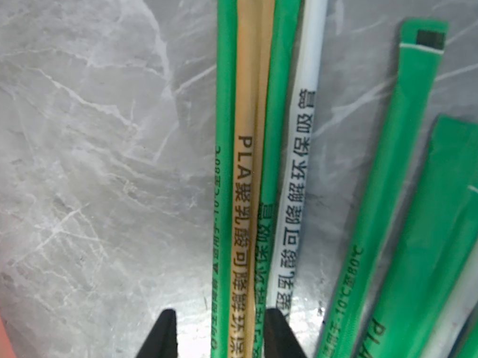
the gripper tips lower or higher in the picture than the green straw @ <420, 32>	Lower
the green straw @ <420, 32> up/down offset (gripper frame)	0.073 m up
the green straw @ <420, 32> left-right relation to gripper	Right
